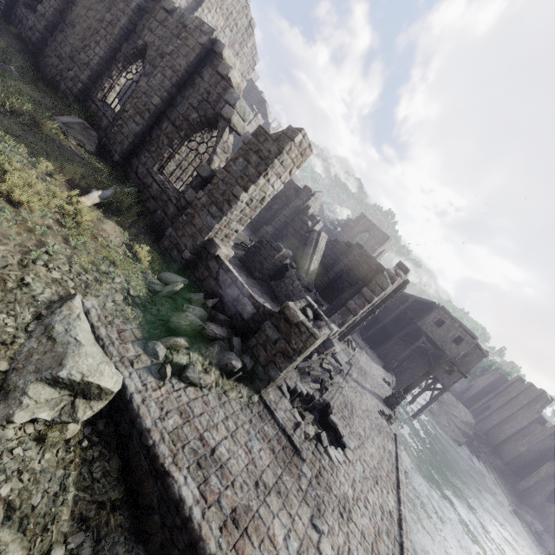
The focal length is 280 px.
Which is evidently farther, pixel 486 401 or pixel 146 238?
pixel 486 401

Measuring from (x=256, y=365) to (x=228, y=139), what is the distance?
7802 millimetres

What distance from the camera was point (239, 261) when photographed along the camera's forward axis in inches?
552

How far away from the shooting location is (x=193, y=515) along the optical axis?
4.11 m

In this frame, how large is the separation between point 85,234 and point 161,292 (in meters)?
2.23

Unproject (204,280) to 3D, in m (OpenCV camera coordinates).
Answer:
(-2.40, 0.10, 9.08)

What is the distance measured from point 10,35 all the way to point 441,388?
42.8 metres

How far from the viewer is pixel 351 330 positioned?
20594mm

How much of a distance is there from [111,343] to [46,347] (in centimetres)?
109

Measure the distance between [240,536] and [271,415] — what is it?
3.10 metres

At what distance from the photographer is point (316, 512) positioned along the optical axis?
6145 mm

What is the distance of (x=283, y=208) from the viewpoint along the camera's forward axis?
936 inches

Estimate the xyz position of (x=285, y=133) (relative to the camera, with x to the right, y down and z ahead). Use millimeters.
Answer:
(243, -4260, 8188)

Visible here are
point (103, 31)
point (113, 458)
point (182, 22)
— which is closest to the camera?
point (113, 458)

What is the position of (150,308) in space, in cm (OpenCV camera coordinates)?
(-318, 77, 694)

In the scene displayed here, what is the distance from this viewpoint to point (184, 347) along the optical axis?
644cm

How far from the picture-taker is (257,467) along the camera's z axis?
584cm

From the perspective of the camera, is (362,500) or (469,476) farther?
(469,476)

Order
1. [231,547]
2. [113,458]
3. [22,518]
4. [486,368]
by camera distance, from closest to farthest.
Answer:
[22,518], [231,547], [113,458], [486,368]

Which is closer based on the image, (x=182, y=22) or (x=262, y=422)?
(x=262, y=422)

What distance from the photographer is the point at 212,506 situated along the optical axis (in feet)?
14.9

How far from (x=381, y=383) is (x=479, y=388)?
58300mm

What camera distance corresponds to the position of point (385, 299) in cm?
1995
